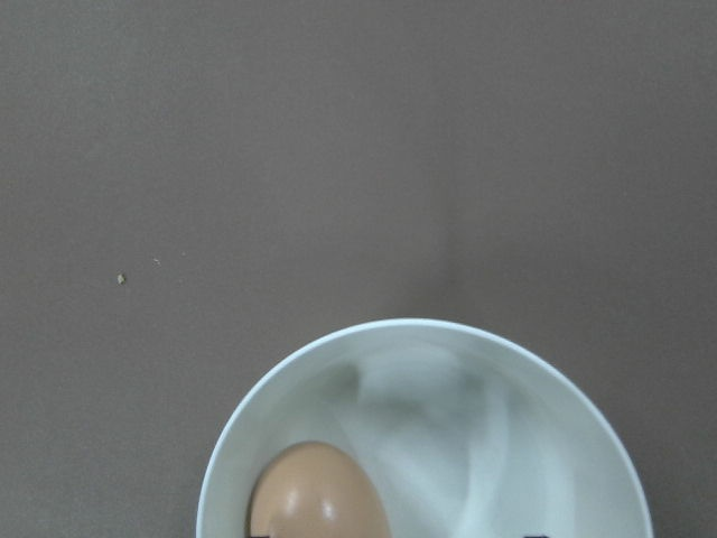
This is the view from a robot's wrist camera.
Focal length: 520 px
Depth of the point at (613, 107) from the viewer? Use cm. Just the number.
18.0
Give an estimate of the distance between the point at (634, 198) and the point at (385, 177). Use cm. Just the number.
8.6
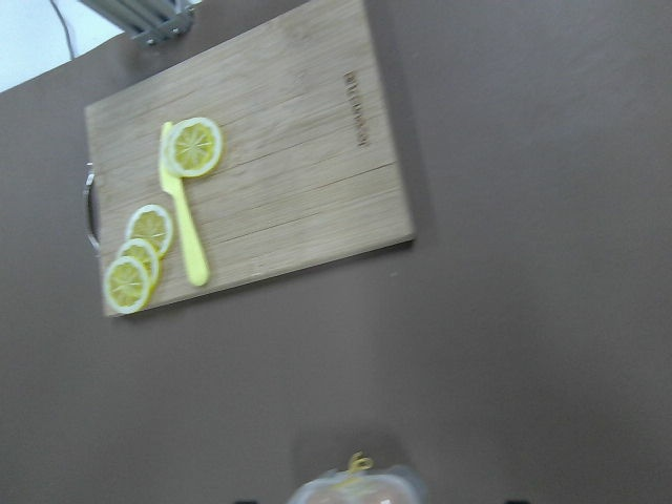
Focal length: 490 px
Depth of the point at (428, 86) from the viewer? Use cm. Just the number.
42.2
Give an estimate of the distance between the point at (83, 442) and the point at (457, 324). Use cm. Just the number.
39.8
